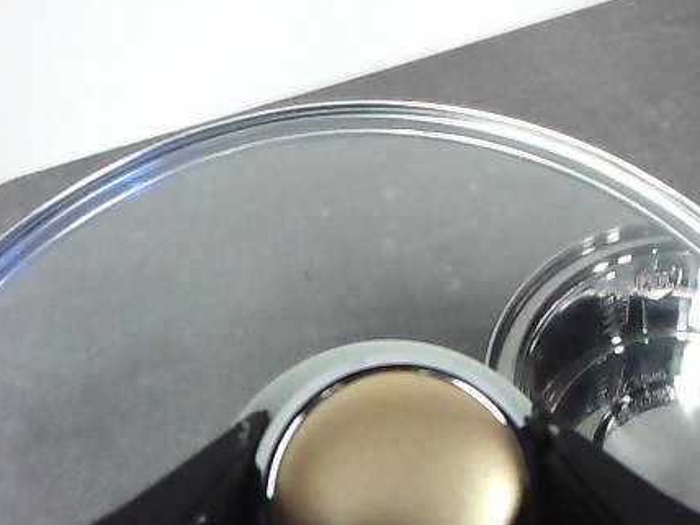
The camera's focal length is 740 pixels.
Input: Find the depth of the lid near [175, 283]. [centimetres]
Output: 68.3 cm
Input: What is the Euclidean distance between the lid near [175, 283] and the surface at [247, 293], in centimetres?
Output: 7.6 cm
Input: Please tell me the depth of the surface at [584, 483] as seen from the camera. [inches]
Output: 3.8 in
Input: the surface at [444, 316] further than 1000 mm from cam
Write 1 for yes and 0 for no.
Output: 0
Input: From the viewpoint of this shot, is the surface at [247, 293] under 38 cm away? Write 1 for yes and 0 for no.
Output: 0
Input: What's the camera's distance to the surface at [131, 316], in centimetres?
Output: 66.9 cm
